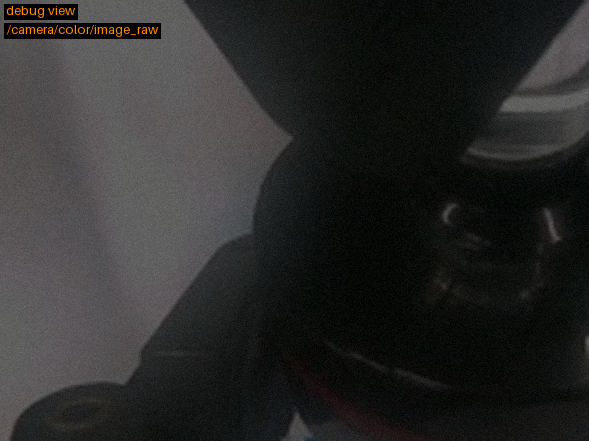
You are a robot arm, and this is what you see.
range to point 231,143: 0.223 m.
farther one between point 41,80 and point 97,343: Point 41,80.
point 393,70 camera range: 0.040 m.
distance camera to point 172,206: 0.209 m.
